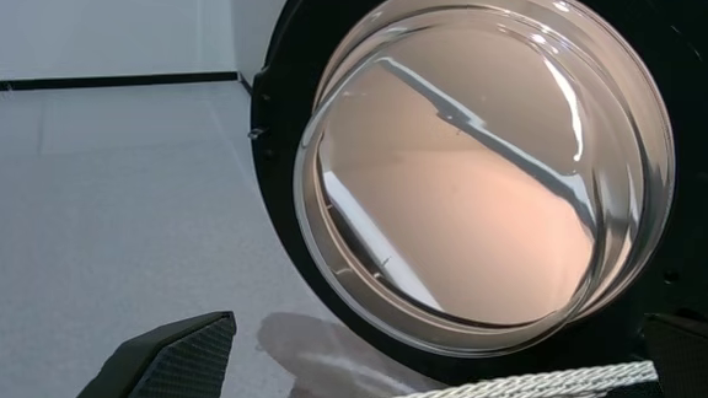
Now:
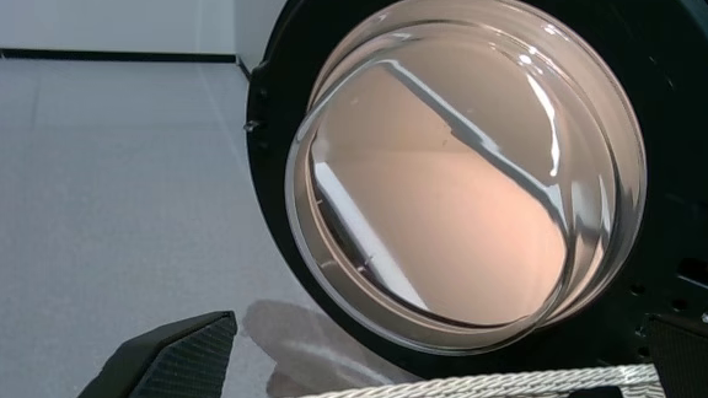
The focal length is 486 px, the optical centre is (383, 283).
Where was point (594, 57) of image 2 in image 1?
[612, 32]
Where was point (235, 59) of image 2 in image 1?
[236, 76]
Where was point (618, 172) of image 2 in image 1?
[645, 151]
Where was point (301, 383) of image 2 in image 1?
[323, 397]
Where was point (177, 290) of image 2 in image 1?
[190, 308]
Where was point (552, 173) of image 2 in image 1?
[575, 159]
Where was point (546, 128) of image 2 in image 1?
[565, 112]
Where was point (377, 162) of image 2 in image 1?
[388, 162]
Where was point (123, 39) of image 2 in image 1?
[124, 63]
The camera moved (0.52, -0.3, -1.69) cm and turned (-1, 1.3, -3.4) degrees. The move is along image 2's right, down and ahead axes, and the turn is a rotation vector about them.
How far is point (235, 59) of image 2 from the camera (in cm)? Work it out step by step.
Same point in image 1: (236, 76)
Lens distortion: small
Without the rotation = (236, 76) rotated by (1, -1.3, 3.4) degrees = (236, 56)
Parallax in y = 56 - 59 = -3 px, too small to triangulate
Depth ~ 153.3 cm
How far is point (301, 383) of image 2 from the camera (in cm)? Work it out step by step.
Same point in image 1: (323, 397)
Lens distortion: small
Without the rotation = (323, 397) rotated by (1, -1.3, 3.4) degrees = (306, 384)
Parallax in x = 306 - 301 = 5 px, too small to triangulate
Depth ~ 74.2 cm
